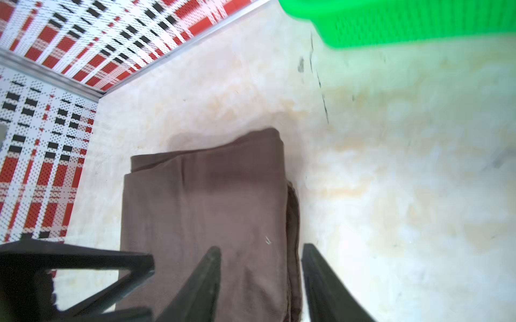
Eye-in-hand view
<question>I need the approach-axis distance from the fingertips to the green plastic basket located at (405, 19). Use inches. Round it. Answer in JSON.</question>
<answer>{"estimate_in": 6}</answer>
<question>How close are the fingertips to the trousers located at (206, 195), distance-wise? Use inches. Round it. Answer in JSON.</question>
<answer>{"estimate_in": 7}</answer>
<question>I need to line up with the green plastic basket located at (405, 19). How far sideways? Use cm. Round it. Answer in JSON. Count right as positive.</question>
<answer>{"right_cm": 14}</answer>
